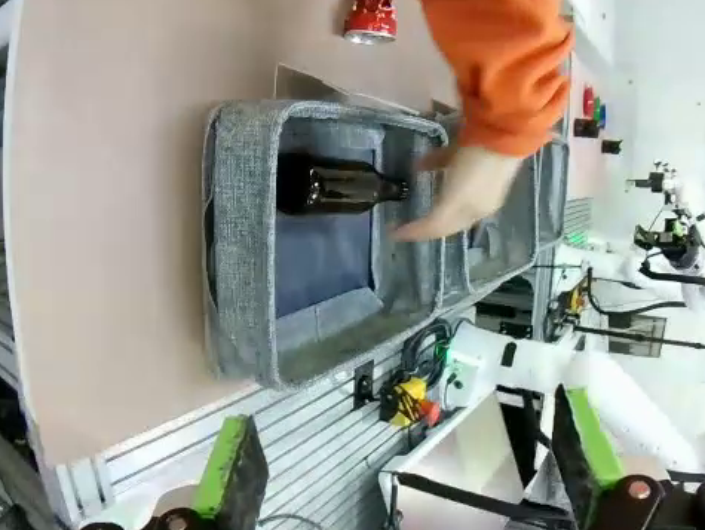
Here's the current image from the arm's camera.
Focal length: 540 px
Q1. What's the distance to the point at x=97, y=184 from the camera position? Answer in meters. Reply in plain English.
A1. The distance from the camera to the point at x=97, y=184 is 0.328 m.

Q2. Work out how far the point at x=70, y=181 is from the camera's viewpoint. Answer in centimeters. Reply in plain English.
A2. Along the camera's viewing axis, the point at x=70, y=181 is 31.1 cm out.

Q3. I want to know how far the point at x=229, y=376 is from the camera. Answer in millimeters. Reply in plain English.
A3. The camera is separated from the point at x=229, y=376 by 437 mm.

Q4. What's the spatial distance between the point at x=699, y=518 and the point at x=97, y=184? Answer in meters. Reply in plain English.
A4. The vector from the point at x=699, y=518 to the point at x=97, y=184 has a length of 0.357 m.

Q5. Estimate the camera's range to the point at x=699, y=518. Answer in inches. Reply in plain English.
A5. The estimated depth of the point at x=699, y=518 from the camera is 3.2 in.

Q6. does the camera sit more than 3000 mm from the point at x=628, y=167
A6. Yes

